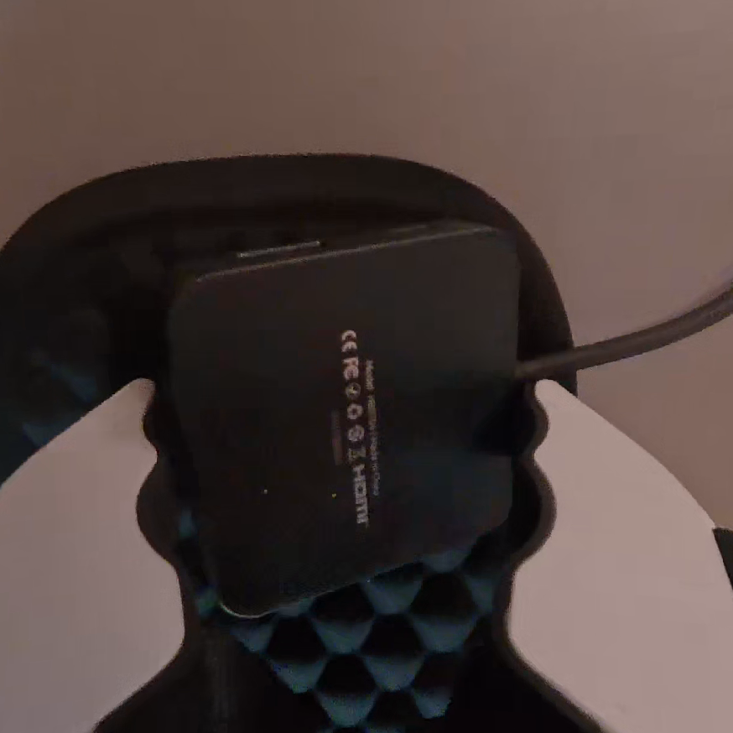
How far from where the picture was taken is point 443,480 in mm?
131

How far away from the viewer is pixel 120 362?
137 mm

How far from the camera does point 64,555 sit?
0.266ft

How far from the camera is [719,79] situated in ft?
0.464

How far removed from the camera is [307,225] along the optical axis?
13.3 centimetres

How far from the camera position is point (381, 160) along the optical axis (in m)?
0.135
